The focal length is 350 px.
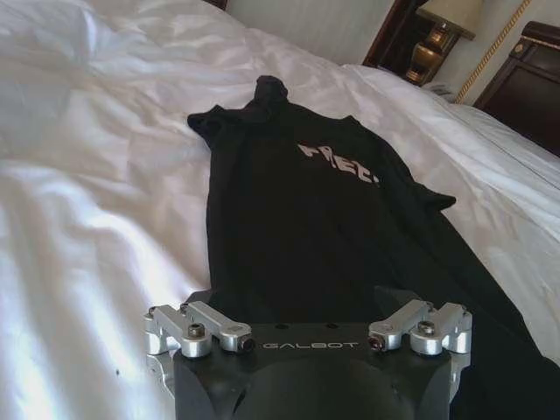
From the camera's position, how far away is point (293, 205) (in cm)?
43.0

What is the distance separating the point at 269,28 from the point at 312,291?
3.412 m

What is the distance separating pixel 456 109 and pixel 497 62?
2.748 ft

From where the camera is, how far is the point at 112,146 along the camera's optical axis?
0.382 m

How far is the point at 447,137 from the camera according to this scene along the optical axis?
44.98 inches

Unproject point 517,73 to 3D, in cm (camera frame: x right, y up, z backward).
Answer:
(136.1, 81.9, -196.0)

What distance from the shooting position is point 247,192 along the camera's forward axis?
1.309ft

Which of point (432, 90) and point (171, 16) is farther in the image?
point (432, 90)

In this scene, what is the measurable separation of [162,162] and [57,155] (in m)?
0.102

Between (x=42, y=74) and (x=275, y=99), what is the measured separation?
13.18 inches

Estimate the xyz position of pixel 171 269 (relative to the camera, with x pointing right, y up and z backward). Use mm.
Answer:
(-86, -43, -269)

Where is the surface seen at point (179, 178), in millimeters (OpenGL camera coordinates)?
(-113, 42, -386)

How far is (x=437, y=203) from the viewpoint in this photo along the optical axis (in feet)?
1.920

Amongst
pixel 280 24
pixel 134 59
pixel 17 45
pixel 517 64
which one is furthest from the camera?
pixel 280 24

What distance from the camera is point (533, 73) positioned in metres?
1.875

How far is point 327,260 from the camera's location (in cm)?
37.5

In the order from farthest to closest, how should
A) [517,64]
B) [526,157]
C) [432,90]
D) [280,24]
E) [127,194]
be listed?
[280,24] → [432,90] → [517,64] → [526,157] → [127,194]

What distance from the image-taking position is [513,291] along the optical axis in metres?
0.511

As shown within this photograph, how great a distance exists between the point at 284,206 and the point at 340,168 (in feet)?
0.644

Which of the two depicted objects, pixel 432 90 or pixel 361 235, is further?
pixel 432 90

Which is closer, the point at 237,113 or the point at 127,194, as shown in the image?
the point at 127,194

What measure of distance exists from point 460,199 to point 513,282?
24.0 centimetres

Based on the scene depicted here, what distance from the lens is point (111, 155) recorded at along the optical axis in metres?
0.369
